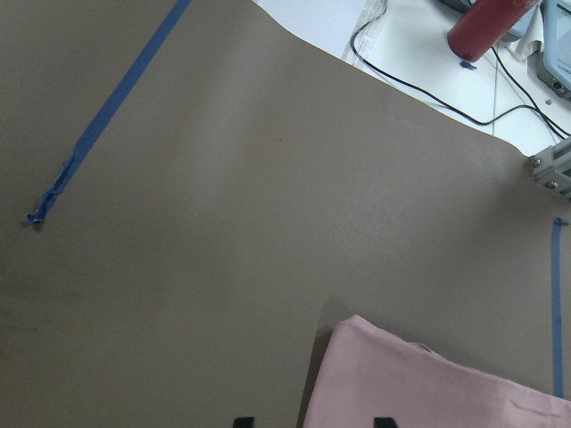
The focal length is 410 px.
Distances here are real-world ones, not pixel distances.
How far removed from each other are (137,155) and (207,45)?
122mm

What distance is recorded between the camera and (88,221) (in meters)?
0.259

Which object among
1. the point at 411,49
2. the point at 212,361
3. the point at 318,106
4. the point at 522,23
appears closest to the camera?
the point at 212,361

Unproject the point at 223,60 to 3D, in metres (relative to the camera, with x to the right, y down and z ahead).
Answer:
(-0.052, -0.130, 0.346)

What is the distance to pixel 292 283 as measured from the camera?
11.37 inches

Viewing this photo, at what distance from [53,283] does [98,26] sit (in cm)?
20.2

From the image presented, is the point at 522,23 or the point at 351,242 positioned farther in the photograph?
the point at 522,23

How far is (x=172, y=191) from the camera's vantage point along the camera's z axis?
0.938 ft

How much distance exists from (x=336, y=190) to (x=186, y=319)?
15.3 cm

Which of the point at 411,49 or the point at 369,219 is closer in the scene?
the point at 369,219

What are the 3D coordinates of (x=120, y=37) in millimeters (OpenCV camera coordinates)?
(-128, -138, 321)

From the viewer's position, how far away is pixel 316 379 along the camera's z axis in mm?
268

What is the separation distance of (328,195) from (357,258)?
2.12 inches

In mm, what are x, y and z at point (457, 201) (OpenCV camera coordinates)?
(153, -13, 372)

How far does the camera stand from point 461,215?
367 mm

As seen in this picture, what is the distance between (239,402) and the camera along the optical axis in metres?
0.248

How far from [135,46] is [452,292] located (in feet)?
1.036

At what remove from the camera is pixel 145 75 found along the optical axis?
0.315 m

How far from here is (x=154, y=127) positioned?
0.986ft

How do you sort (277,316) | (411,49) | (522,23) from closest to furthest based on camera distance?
1. (277,316)
2. (411,49)
3. (522,23)

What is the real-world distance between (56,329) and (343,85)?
29.8 centimetres

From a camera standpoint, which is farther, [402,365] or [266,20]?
[266,20]

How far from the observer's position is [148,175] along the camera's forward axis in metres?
0.285
